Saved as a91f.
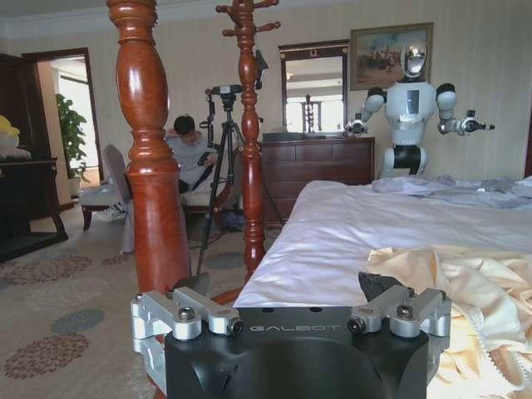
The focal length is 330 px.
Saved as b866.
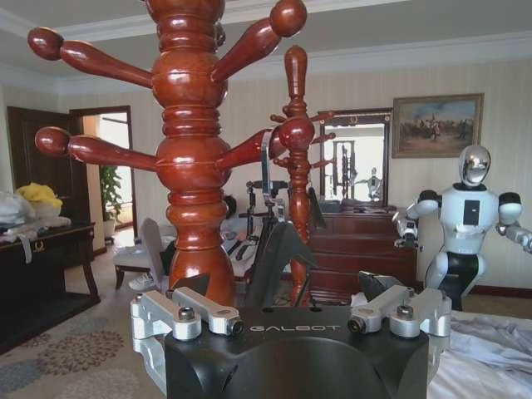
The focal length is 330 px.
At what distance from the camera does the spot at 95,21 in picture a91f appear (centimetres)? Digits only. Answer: 385
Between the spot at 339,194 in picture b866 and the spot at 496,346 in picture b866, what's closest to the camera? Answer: spot at 496,346 in picture b866
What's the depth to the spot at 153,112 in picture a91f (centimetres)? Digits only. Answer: 53
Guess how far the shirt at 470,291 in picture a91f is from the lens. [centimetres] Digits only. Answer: 38
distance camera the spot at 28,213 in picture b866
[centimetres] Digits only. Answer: 257
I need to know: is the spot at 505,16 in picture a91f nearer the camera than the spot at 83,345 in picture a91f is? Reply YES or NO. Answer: NO
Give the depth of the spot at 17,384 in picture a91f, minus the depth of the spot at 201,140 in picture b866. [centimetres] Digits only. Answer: 86
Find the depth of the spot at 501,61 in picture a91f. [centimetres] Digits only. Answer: 322
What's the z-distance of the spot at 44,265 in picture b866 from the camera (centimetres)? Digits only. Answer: 302
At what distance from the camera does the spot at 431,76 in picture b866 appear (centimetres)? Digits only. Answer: 321
